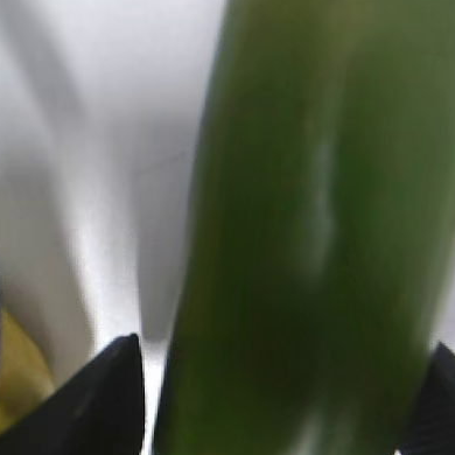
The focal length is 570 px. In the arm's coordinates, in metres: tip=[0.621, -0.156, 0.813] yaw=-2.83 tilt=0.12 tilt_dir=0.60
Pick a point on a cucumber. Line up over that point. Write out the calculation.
Cucumber: pixel (343, 124)
Spot straight below the gripper: (268, 374)
Gap right in the picture ≈ 0.012 m
Gap up in the picture ≈ 0.055 m
Picture right, in the arm's axes = (cos(yaw), sin(yaw)) = (cos(-2.83), sin(-2.83)) = (-0.952, -0.307)
Picture up, in the arm's axes = (-sin(yaw), cos(yaw)) = (0.307, -0.952)
Move = gap right × picture right + gap up × picture up = 0.012 × (-0.952, -0.307) + 0.055 × (0.307, -0.952) = (0.005, -0.056) m
Target = tip + move = (0.621, -0.156) + (0.005, -0.056) = (0.626, -0.212) m
Length of the move = √(0.005² + (-0.056)²) = 0.056 m
Lined up before moving (within 0.02 m)? 0.056 ≥ 0.02, so no
